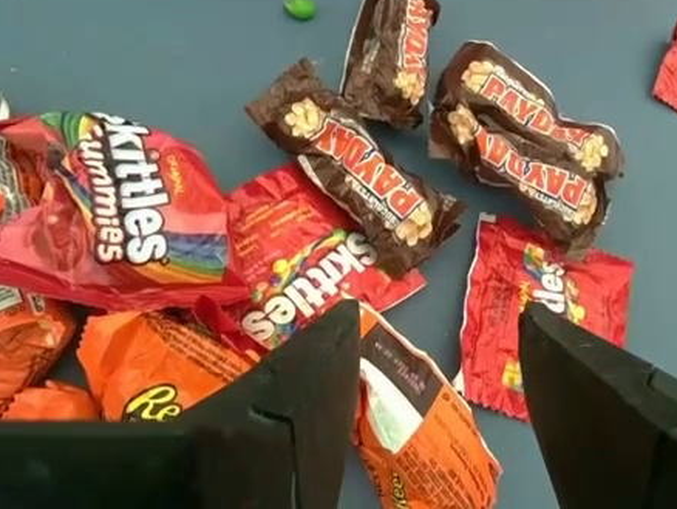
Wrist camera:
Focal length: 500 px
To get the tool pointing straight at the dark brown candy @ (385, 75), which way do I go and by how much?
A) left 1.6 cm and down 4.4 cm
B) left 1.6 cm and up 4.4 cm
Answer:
B)
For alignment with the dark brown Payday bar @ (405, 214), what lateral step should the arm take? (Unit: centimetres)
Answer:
Left 0.8 cm.
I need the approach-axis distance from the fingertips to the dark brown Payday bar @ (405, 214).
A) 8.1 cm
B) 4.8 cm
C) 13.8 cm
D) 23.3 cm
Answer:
A)
